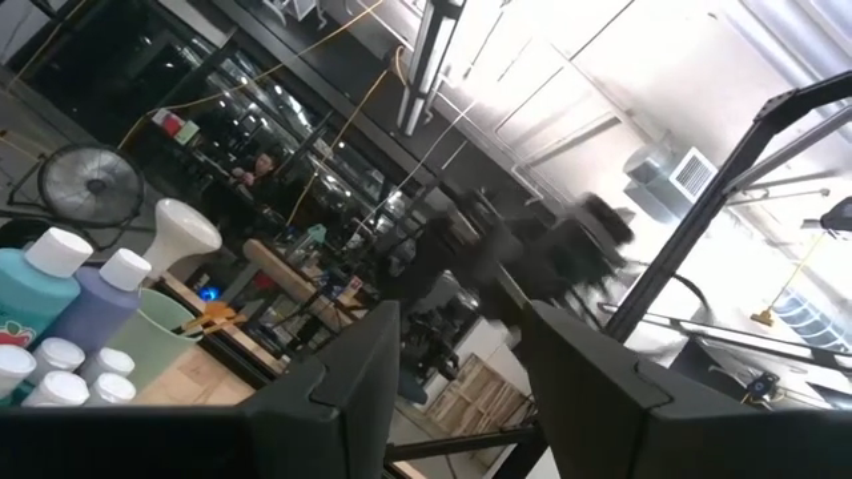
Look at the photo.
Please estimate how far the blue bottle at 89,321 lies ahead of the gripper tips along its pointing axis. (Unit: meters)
0.17 meters.
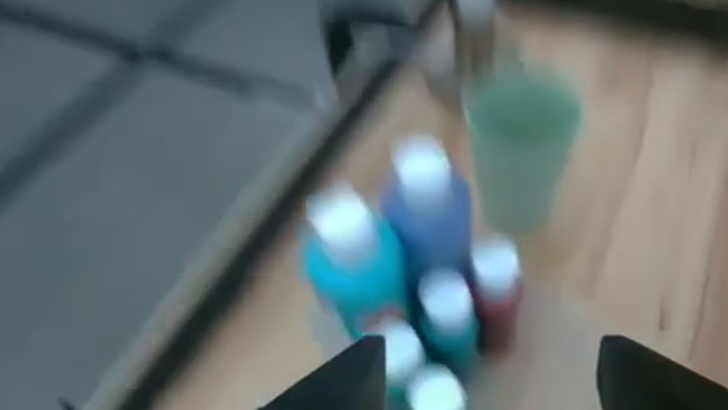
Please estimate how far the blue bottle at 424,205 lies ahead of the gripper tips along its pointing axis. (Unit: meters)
0.19 meters.
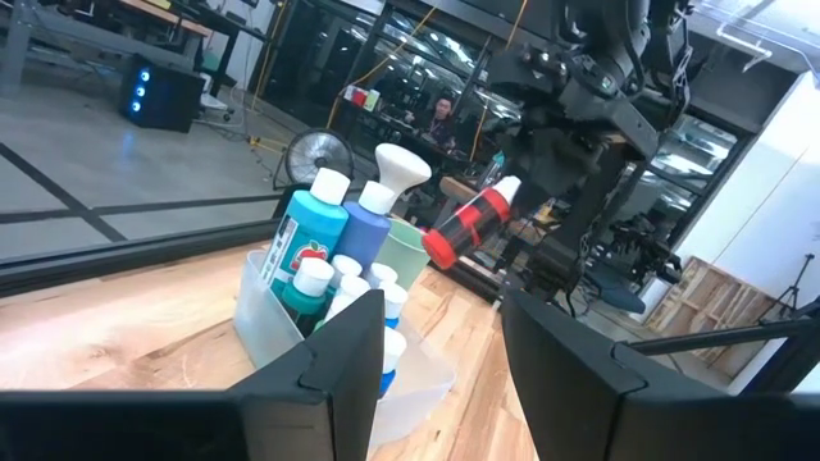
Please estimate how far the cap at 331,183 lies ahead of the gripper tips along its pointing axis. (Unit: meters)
0.23 meters.
